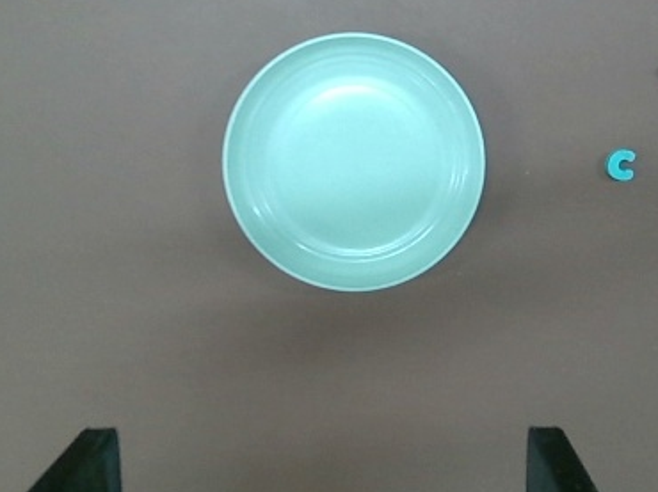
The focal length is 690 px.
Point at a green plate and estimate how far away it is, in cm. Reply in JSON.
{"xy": [353, 139], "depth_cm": 53.8}
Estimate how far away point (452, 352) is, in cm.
57.2
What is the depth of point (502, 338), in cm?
57.1
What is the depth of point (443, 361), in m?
0.574
